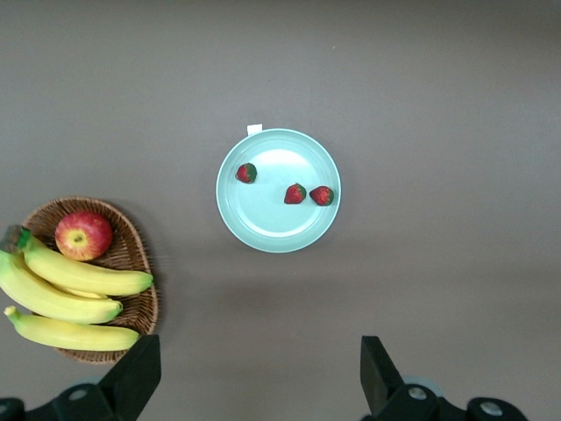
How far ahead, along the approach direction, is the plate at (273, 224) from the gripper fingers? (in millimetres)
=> 399mm.
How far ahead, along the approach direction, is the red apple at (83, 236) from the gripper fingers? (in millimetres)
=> 339mm.
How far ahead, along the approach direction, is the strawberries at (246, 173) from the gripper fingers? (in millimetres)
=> 367mm.
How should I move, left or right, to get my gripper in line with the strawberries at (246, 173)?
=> Left.
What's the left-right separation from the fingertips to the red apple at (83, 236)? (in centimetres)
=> Left: 28.7cm.
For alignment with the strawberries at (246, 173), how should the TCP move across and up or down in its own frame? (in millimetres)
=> Left: 46mm, up: 93mm.
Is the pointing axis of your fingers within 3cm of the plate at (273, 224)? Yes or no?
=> Yes.
